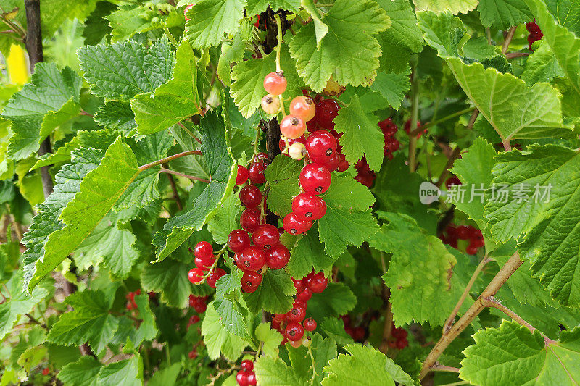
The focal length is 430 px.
I'm wondering whether the red currant berry at column 309, row 206 is less wide than 2 cm. Yes.
hey which is further back, the cluster of red currants at column 298, row 310 or the large green leaf at column 82, row 211 cluster of red currants
Give me the depth of the red currant berry at column 309, row 206. (in centimeters) Leave out the unit. 12.7
For the log: distance between the green serrated leaf at column 415, row 271 and the red currant berry at column 309, row 206 in centimeters? Leave out the unit. 7.7
